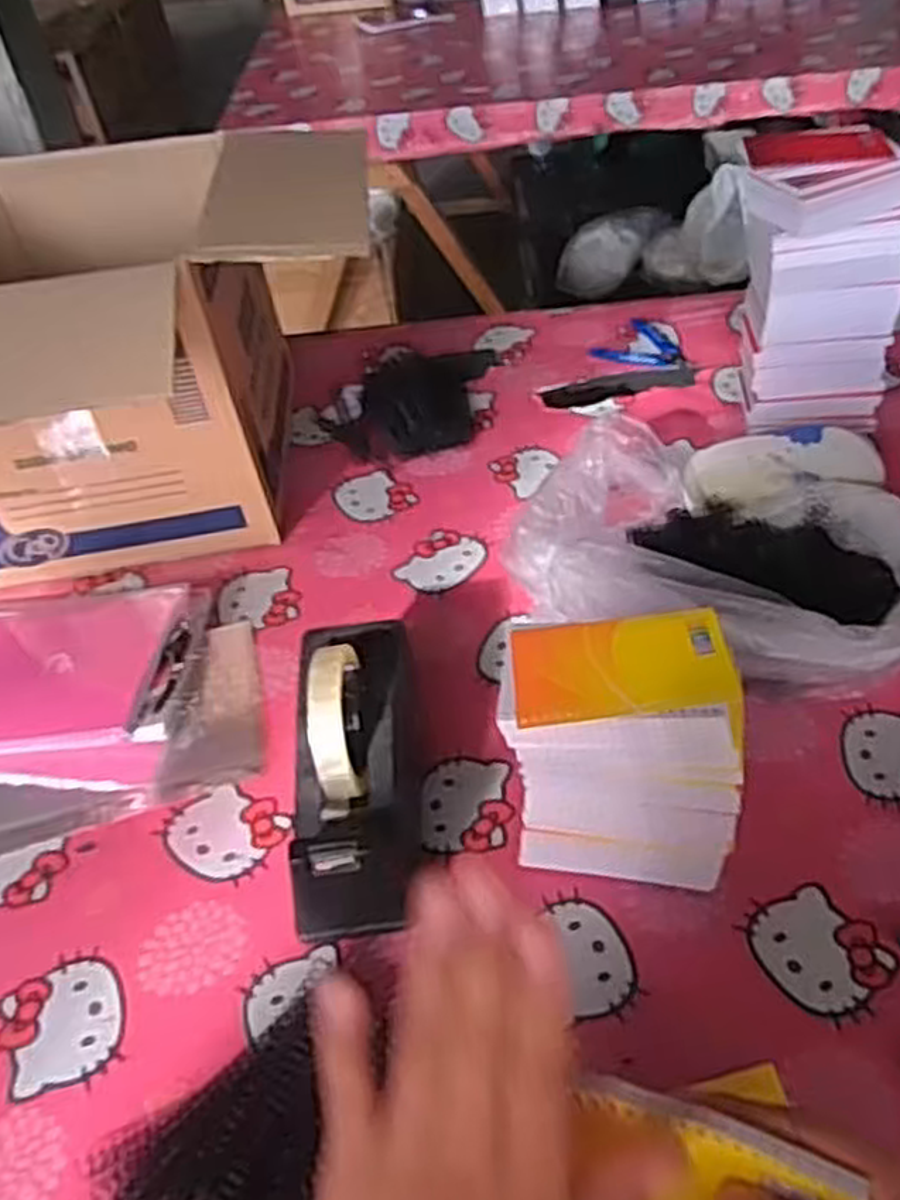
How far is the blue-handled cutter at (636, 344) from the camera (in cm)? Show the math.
Opposite edges: (589, 350), (683, 350)
Actual size parallel to the image plane ≈ 11.2 cm
Apparent size = 683 - 589 = 94 px
Focal length ≈ 1000 px
Distance = focal length × actual size / apparent size = 1000 × 11.2 / 94 = 119.1 cm
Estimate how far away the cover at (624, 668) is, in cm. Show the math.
Opposite edges: (507, 680), (736, 665)
Actual size parallel to the image plane ≈ 13.7 cm
Apparent size = √((736 - 507)² + (680 - 665)²) = 229 px
Distance = focal length × actual size / apparent size = 1000 × 13.7 / 229 = 59.8 cm
